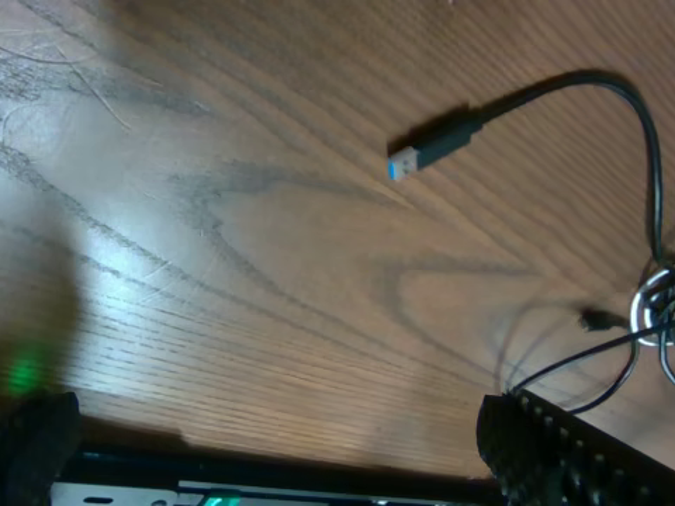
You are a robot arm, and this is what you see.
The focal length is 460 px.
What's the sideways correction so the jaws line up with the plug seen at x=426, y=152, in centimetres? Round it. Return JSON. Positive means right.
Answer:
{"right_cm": 6}
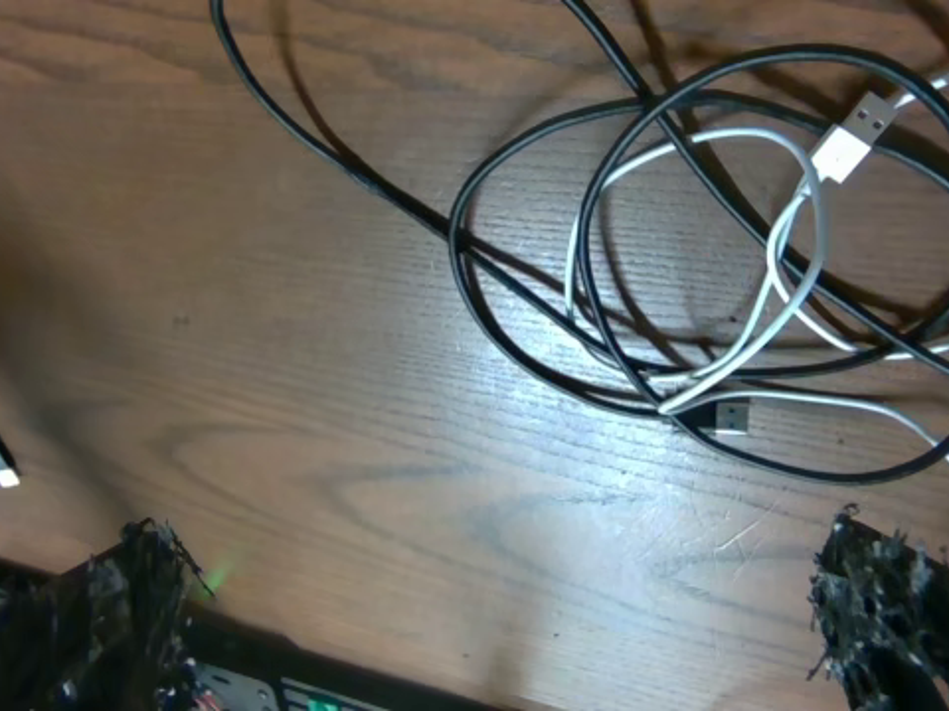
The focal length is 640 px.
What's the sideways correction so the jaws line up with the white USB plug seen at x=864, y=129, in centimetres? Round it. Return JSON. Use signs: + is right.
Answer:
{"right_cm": 12}
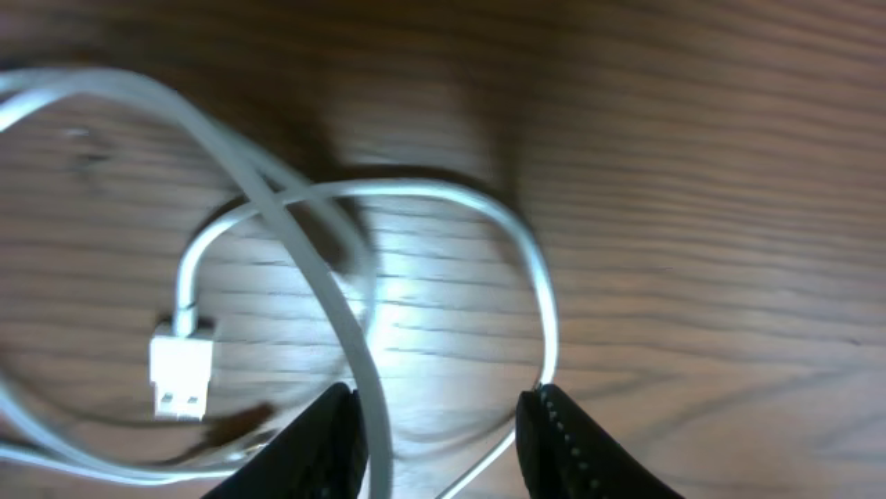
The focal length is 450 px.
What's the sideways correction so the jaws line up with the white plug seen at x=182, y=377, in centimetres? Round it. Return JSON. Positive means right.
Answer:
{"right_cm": -7}
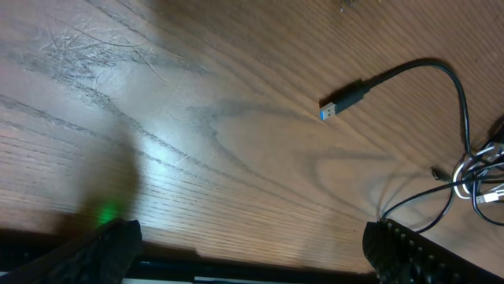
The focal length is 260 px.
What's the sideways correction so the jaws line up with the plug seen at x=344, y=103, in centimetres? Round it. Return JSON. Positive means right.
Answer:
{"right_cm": 8}
